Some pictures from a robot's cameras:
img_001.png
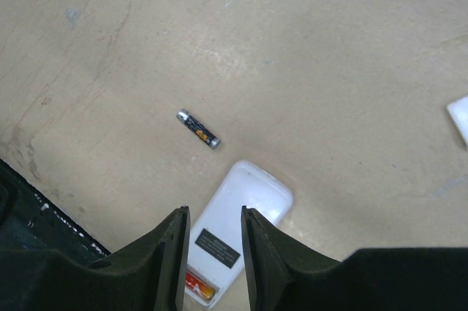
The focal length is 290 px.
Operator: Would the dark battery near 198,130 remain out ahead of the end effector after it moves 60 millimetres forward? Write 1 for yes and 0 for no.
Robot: 1
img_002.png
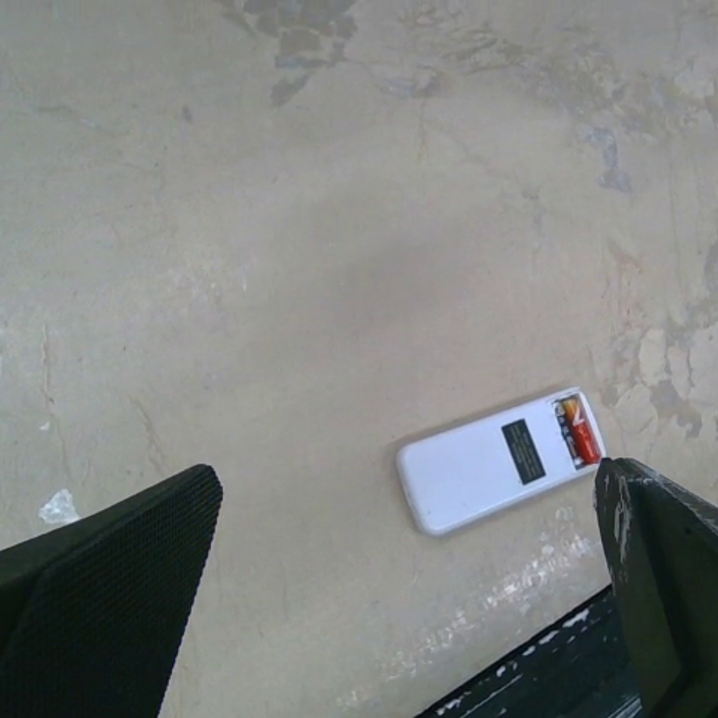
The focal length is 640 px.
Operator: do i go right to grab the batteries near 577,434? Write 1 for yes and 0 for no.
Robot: 1
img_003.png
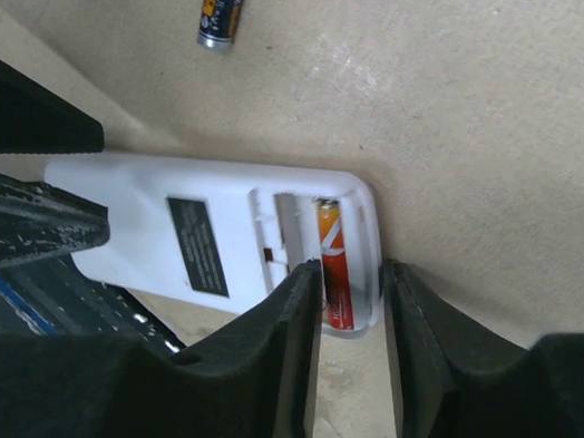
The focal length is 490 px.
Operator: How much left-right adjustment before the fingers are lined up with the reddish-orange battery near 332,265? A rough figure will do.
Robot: 6 millimetres to the left.
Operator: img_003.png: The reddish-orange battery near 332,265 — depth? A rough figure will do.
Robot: About 144 millimetres.
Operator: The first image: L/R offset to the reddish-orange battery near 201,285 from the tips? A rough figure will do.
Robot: 13 millimetres to the left.
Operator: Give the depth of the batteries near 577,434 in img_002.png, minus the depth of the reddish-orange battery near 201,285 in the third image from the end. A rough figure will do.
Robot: 160 millimetres.
